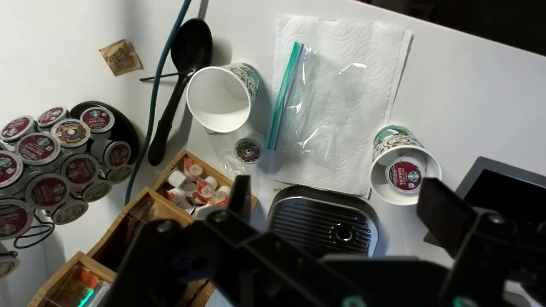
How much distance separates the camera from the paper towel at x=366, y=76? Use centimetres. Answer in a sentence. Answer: From where the picture was taken, the paper towel at x=366, y=76 is about 46.9 cm away.
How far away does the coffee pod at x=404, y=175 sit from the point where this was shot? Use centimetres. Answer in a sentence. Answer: Measured from the camera, the coffee pod at x=404, y=175 is 41.8 cm away.
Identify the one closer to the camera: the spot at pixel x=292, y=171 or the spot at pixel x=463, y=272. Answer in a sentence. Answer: Looking at the spot at pixel x=292, y=171 and the spot at pixel x=463, y=272, the camera sits closer to the spot at pixel x=463, y=272.
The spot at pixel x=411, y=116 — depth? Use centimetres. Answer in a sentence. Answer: The spot at pixel x=411, y=116 appears at a camera distance of 48.5 cm.
